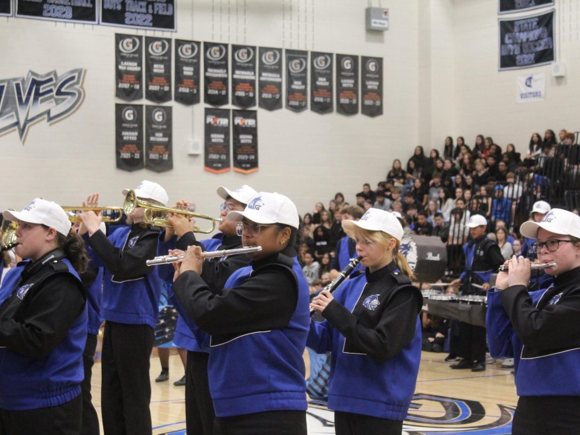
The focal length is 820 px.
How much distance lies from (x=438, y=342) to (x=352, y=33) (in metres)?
9.48

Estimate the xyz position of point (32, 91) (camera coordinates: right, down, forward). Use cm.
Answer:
(-514, -251, 1642)

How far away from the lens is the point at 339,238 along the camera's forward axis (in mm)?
17291

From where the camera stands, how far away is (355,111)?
19.9 m

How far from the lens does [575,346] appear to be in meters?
3.84

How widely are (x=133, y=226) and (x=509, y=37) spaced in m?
15.5

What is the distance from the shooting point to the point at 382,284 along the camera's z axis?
414 centimetres

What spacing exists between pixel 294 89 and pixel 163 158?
3.55 m

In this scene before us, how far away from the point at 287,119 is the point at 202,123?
81.8 inches

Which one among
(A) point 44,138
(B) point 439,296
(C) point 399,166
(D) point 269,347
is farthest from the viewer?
(C) point 399,166

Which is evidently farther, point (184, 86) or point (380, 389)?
point (184, 86)

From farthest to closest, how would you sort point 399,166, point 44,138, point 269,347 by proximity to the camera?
point 399,166 → point 44,138 → point 269,347

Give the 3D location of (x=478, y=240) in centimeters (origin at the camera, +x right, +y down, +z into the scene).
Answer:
(279, 33, 1214)

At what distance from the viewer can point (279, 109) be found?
18939mm

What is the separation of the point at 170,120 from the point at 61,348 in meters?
14.2

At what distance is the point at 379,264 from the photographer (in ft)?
13.7

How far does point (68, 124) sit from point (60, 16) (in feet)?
7.22

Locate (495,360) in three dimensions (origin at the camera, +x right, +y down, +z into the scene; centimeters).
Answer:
(298, 208, 1191)

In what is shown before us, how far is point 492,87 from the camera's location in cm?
1989

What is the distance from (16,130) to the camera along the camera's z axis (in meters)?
16.3

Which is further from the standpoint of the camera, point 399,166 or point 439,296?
point 399,166

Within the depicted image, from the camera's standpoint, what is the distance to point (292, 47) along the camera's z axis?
1912 centimetres

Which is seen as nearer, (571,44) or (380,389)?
(380,389)
